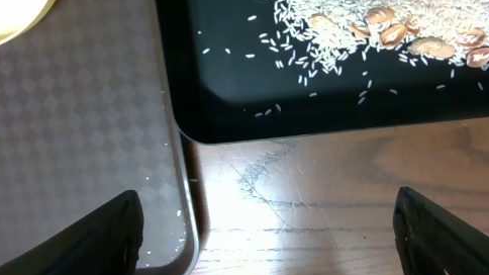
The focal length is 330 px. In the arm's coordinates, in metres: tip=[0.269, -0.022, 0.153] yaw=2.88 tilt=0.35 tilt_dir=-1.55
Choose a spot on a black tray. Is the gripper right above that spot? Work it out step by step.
Black tray: at (227, 87)
Going straight down, the gripper lands at: (283, 128)
Offset right in the picture ~ -0.044 m
Offset up in the picture ~ 0.029 m
Picture right, in the arm's axes = (cos(yaw), sin(yaw)) = (cos(2.88), sin(2.88)) = (-0.966, 0.259)
Picture up, in the arm's axes = (-sin(yaw), cos(yaw)) = (-0.259, -0.966)
Move = offset right * picture right + offset up * picture up = -0.044 * (-0.966, 0.259) + 0.029 * (-0.259, -0.966) = (0.035, -0.039) m
New position = tip + move = (0.269, -0.022) + (0.035, -0.039) = (0.304, -0.061) m
Distance to move = sqrt(0.035**2 + (-0.039)**2) = 0.052 m
Lined up (within 0.02 m)? 0.052 >= 0.02, so no
